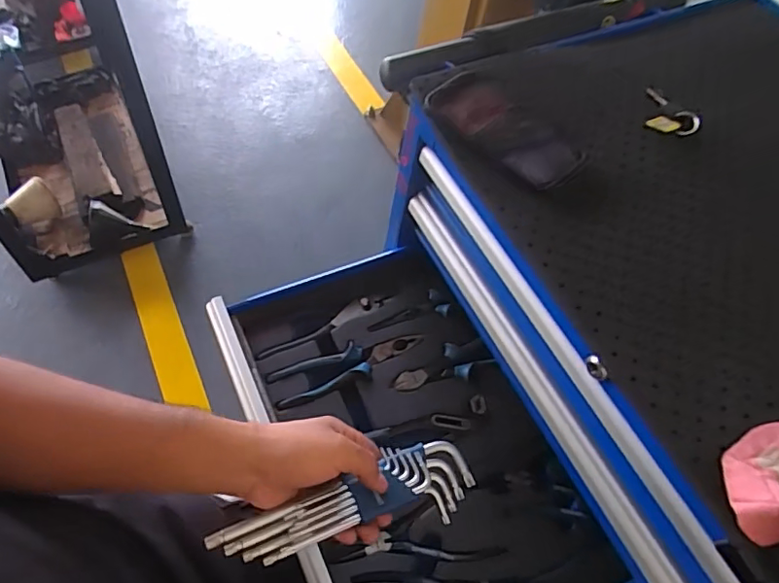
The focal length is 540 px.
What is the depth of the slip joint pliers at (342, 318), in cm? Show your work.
Edges: (260, 360), (387, 296)
Physical size parallel to the image plane ≈ 18.1 cm
Size in the image = √((387 − 260)² + (360 − 296)²) = 142 px
Depth = focal length × physical size ÷ size in the image = 540 × 18.1 ÷ 142 = 68.8 cm
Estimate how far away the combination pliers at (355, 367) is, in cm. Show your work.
Edges: (277, 402), (413, 346)
Physical size parallel to the image plane ≈ 18.1 cm
Size in the image = √((413 − 277)² + (402 − 346)²) = 147 px
Depth = focal length × physical size ÷ size in the image = 540 × 18.1 ÷ 147 = 66.5 cm
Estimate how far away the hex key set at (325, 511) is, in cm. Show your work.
Edges: (205, 540), (473, 475)
Physical size parallel to the image plane ≈ 22.9 cm
Size in the image = √((473 − 205)² + (540 − 475)²) = 276 px
Depth = focal length × physical size ÷ size in the image = 540 × 22.9 ÷ 276 = 44.8 cm
